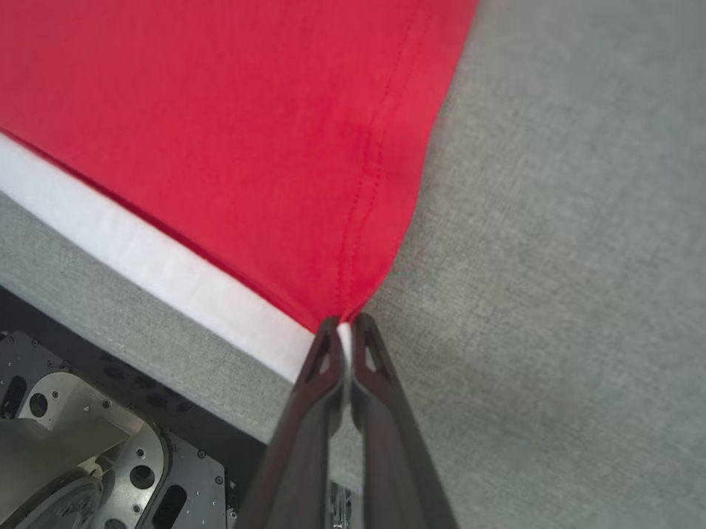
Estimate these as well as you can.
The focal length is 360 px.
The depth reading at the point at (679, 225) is 12 cm.
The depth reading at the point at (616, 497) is 12 cm.
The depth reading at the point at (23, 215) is 16 cm.
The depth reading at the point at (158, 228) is 15 cm.
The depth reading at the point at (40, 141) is 16 cm.
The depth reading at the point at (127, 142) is 15 cm.
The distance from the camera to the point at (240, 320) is 13 cm.
